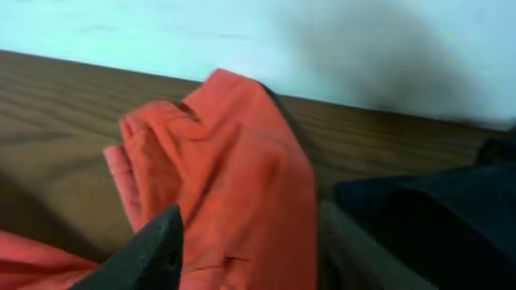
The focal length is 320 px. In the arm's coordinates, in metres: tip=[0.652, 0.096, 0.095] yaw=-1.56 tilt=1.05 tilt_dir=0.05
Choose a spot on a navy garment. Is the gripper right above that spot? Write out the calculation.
Navy garment: at (467, 222)
Going straight down, the gripper lands at: (257, 270)
Offset right in the picture ≈ 0.075 m
Offset up in the picture ≈ 0.006 m
Picture right, in the arm's axes = (cos(yaw), sin(yaw)) = (cos(-1.56), sin(-1.56)) = (0.011, -1.000)
Picture up, in the arm's axes = (-sin(yaw), cos(yaw)) = (1.000, 0.011)
Move = offset right × picture right + offset up × picture up = 0.075 × (0.011, -1.000) + 0.006 × (1.000, 0.011) = (0.007, -0.075) m
New position = tip + move = (0.652, 0.096) + (0.007, -0.075) = (0.659, 0.021) m
Distance to move = √(0.007² + (-0.075)²) = 0.075 m
Lined up (within 0.02 m)? 0.075 ≥ 0.02, so no
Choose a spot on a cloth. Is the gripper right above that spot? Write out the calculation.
Cloth: at (210, 157)
Going straight down, the gripper lands at: (257, 270)
Offset right in the picture ≈ -0.029 m
Offset up in the picture ≈ 0.066 m
Picture right, in the arm's axes = (cos(yaw), sin(yaw)) = (cos(-1.56), sin(-1.56)) = (0.011, -1.000)
Picture up, in the arm's axes = (-sin(yaw), cos(yaw)) = (1.000, 0.011)
Move = offset right × picture right + offset up × picture up = -0.029 × (0.011, -1.000) + 0.066 × (1.000, 0.011) = (0.066, 0.030) m
New position = tip + move = (0.652, 0.096) + (0.066, 0.030) = (0.718, 0.126) m
Distance to move = √(0.066² + 0.030²) = 0.072 m
Lined up (within 0.02 m)? 0.072 ≥ 0.02, so no
